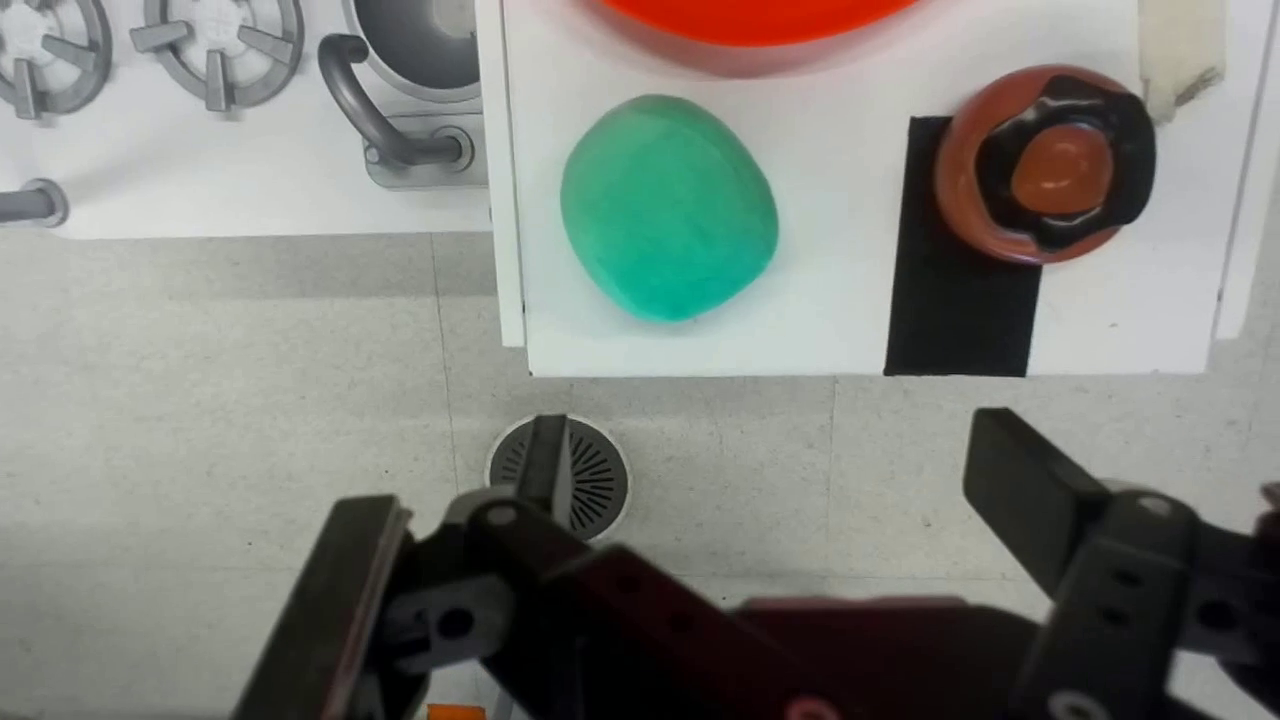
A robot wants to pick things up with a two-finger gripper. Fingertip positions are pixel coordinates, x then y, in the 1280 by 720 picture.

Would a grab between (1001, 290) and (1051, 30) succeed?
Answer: Yes

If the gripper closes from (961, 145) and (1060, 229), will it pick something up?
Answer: No

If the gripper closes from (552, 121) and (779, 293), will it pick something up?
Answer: Yes

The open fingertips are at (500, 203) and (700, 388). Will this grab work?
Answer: No

